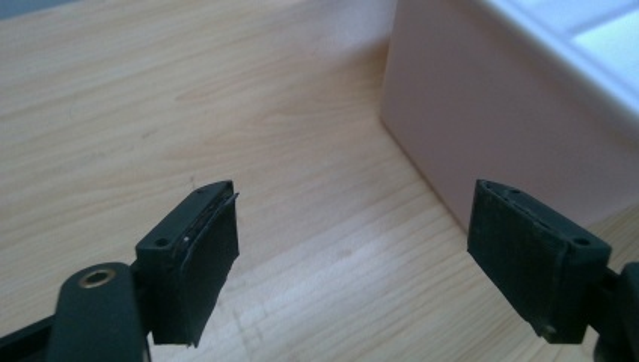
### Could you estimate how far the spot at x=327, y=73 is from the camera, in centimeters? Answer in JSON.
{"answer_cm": 28.5}

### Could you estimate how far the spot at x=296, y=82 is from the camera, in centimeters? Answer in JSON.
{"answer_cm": 28.0}

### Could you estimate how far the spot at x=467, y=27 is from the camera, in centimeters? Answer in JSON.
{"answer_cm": 14.1}

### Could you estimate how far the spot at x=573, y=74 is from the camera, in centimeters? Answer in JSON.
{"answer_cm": 10.6}

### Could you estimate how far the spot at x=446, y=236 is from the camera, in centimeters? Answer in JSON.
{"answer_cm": 21.4}

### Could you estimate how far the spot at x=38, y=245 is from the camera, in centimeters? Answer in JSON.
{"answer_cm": 21.1}

